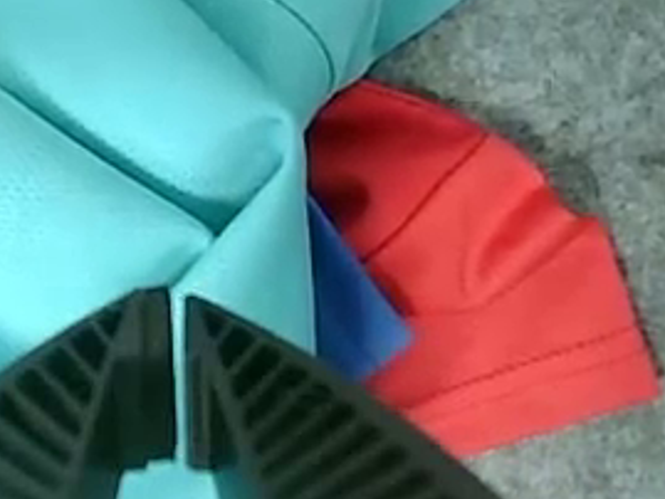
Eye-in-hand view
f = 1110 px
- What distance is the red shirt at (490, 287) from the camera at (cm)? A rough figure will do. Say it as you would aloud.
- Twenty-six centimetres
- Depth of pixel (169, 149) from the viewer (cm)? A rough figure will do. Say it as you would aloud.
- Eighteen centimetres
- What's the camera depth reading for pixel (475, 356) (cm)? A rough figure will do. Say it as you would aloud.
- Twenty-seven centimetres
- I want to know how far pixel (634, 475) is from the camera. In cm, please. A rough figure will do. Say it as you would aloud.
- Twenty-eight centimetres
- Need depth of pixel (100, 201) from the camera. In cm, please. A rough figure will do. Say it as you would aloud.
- Seventeen centimetres
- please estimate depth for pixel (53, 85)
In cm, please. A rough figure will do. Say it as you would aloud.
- Eighteen centimetres
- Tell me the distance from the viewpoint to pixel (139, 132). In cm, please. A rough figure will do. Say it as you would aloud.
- Eighteen centimetres
